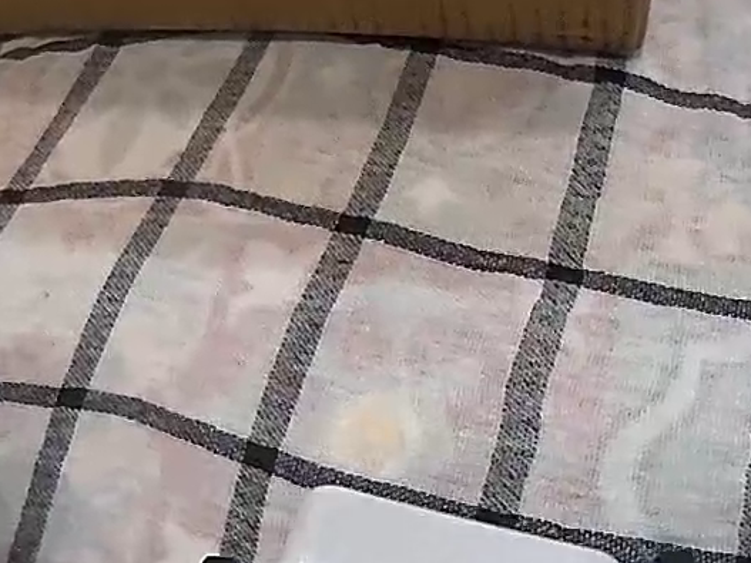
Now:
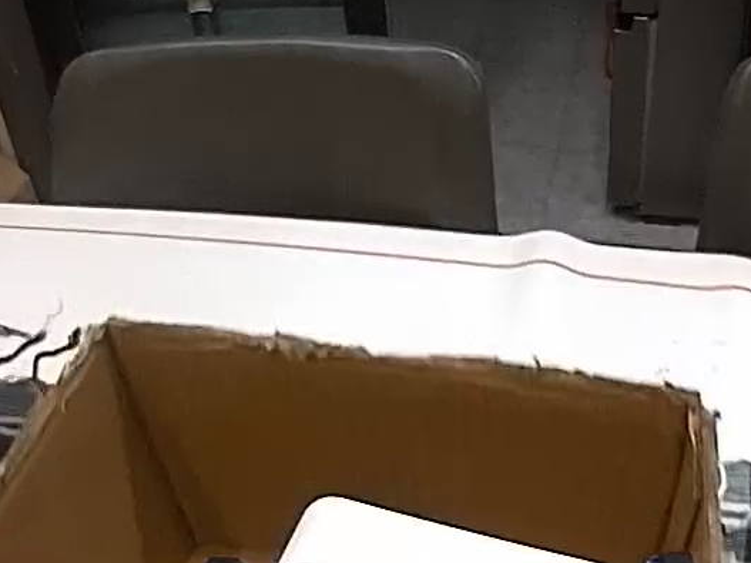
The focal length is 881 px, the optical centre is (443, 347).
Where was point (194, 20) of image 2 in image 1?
out of view
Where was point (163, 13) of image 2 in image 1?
out of view
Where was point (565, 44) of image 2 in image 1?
out of view
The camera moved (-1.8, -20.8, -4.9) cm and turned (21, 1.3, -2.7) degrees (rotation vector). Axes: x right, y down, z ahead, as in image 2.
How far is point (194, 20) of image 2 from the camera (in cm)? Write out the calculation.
Same point in image 1: out of view, so can't triangulate
Depth by eye ≈ 156.1 cm
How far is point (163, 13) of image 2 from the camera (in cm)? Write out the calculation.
Same point in image 1: out of view, so can't triangulate
Depth by eye ≈ 156.0 cm
